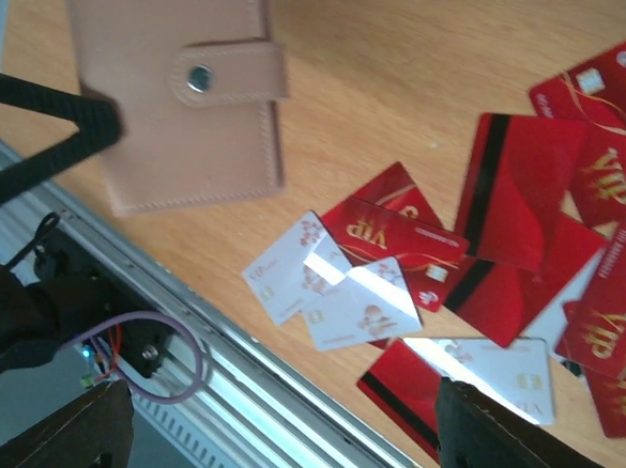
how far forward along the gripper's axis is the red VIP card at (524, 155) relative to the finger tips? 0.169 m.
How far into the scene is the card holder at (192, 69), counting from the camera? 0.161 m.
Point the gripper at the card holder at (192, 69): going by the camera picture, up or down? Up.
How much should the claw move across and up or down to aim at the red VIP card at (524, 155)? Right by 0.138 m; up by 0.019 m.
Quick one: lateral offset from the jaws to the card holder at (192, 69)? Left by 0.036 m.
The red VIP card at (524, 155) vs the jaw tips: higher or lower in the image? Higher.
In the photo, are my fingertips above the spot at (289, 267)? No.
